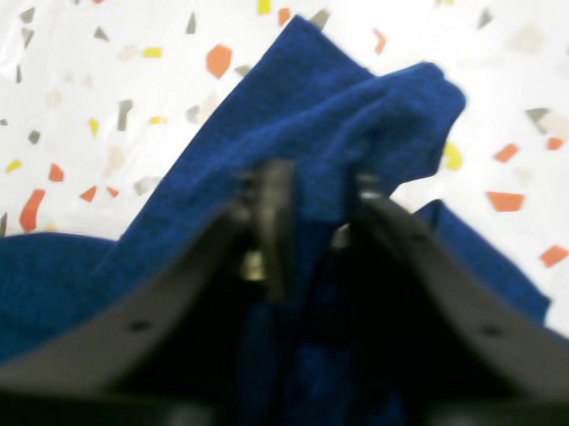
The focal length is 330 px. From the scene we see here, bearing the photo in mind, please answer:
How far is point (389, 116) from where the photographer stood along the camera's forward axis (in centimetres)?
11.0

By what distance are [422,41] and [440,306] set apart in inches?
4.34

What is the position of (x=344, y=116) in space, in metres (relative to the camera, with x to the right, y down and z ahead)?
(0.022, -0.035, 0.116)

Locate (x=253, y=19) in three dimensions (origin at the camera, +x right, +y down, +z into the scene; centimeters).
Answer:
(-1.3, -8.2, 13.9)

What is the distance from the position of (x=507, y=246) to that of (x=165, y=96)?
155mm

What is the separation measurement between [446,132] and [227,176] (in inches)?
3.33

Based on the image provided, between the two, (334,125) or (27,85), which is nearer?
(334,125)

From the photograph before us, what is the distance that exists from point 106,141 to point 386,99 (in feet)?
0.410

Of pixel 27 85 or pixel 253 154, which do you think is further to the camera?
pixel 27 85

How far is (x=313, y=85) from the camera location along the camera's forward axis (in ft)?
0.405

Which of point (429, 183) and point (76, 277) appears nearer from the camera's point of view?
point (429, 183)

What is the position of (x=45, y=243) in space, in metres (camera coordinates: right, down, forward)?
(-0.105, 0.013, 0.153)

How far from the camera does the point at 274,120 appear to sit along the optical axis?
0.412ft

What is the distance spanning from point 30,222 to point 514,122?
217mm

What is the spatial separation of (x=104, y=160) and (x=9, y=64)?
0.071 meters

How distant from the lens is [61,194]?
16.1cm

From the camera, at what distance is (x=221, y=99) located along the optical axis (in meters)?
0.143

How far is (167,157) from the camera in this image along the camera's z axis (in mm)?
149

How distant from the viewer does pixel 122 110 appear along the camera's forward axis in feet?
0.505

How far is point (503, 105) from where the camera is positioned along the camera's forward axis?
0.383 feet

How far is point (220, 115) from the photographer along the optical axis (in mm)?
130
